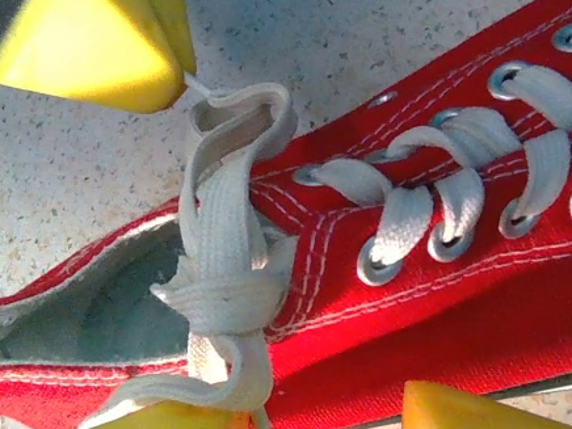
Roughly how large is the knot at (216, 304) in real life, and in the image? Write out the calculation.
Physical span ≈ 1.9 cm
Edges: (172, 308), (282, 300)
Apparent span = √((282 − 172)² + (308 − 300)²) = 110 px
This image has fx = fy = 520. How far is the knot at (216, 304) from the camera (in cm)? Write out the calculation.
Distance from the camera = focal length × physical span ÷ apparent span = 520 × 1.9 ÷ 110 = 9.0 cm
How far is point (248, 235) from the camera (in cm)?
8.9
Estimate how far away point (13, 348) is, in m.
0.12
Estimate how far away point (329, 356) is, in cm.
11.3
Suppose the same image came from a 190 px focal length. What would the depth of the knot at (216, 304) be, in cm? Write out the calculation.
Distance from the camera = focal length × physical span ÷ apparent span = 190 × 1.9 ÷ 110 = 3.3 cm
